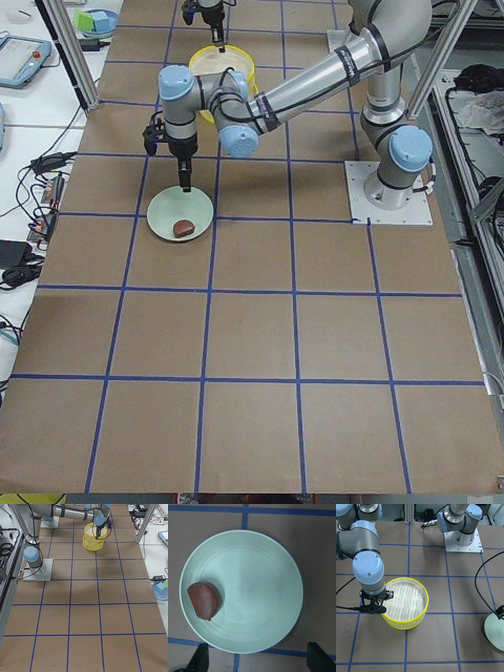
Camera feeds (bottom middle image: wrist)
Any idea how wide the plate at 271,592 is?
A. 7.8 inches B. 4.9 inches
Answer:
A
